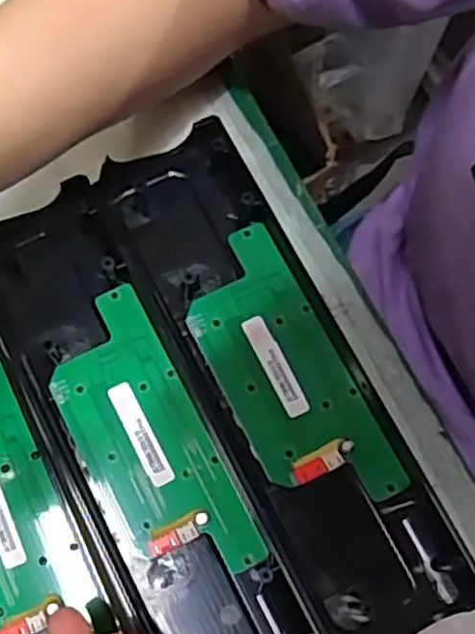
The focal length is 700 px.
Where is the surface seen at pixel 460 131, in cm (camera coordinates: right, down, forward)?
(8.7, -7.0, 29.9)

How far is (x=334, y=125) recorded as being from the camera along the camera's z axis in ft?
3.933

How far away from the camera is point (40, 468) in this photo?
0.296 metres

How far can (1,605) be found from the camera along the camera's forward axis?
27.1 cm

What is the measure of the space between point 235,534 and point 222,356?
0.261ft

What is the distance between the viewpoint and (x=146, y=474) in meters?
0.295

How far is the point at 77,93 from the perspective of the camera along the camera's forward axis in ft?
0.869

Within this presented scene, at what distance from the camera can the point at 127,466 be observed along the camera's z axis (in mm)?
297

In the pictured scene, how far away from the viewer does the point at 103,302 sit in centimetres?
32.0

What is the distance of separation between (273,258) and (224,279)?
0.025 m

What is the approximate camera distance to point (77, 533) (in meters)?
0.287

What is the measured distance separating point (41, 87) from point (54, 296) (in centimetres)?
10.2

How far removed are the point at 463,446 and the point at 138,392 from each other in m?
0.195

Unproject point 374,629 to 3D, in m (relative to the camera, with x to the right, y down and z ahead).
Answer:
(0.057, 0.132, 0.281)

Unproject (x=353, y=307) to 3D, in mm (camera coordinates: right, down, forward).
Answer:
(54, -2, 343)

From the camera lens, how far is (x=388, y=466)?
0.302 m

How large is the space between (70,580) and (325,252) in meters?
0.195

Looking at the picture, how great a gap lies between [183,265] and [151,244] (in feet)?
0.062
